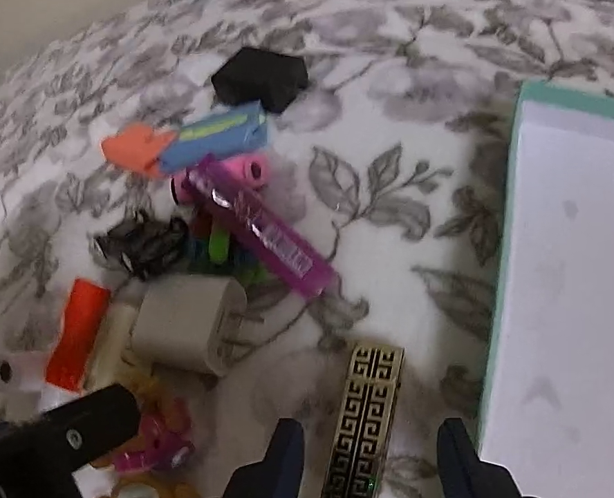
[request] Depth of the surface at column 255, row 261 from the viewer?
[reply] The camera is 19.5 centimeters from the surface at column 255, row 261.
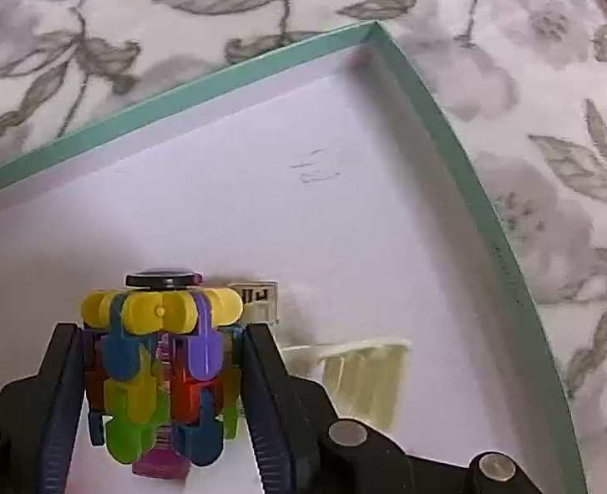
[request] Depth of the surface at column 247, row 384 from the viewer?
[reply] The camera is 10.9 centimeters from the surface at column 247, row 384.
